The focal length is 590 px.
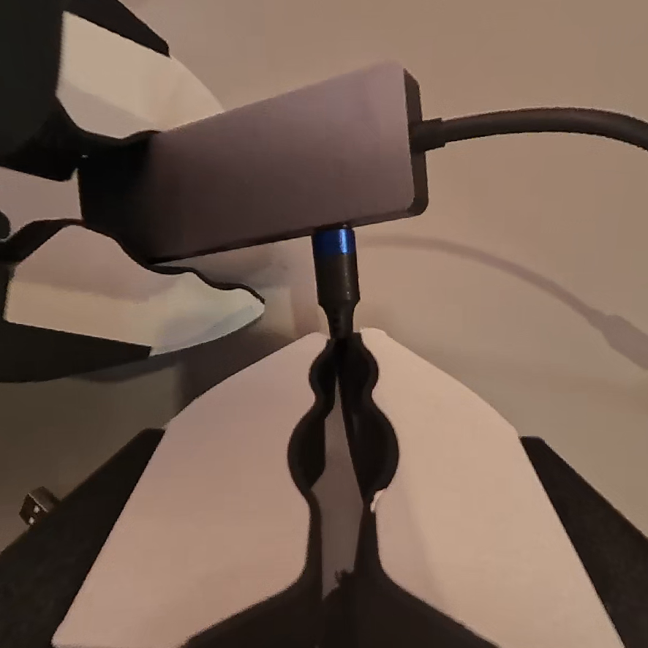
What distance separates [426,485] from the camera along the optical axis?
8.3 centimetres

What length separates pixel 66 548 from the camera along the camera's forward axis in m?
0.073

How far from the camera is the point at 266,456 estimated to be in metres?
0.088

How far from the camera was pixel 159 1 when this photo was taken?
0.288m

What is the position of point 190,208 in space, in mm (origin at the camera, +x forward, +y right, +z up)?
(159, -34, 28)

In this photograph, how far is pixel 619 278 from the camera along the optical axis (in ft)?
0.754

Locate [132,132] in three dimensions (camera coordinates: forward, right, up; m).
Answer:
(0.161, -0.049, 0.048)

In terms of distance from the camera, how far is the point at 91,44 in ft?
0.498

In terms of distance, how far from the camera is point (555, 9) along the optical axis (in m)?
0.269

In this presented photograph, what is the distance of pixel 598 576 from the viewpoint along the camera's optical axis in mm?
68

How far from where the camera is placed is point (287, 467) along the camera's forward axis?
0.086 meters
